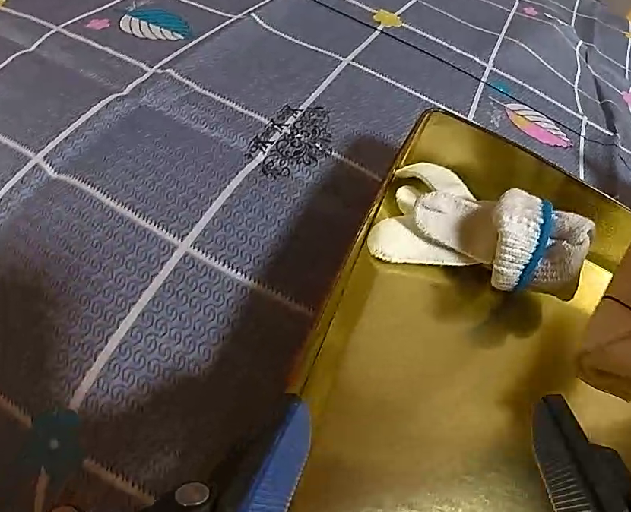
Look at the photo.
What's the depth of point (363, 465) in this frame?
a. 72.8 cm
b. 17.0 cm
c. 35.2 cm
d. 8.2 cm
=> b.
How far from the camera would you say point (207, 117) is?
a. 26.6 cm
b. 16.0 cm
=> a.
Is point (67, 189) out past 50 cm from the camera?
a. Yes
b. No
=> b.
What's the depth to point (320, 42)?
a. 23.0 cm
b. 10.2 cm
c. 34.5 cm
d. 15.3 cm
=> c.
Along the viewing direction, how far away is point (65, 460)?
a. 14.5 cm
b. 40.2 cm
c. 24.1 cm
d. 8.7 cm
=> a.
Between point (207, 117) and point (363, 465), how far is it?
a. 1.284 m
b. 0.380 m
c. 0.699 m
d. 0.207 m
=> d.
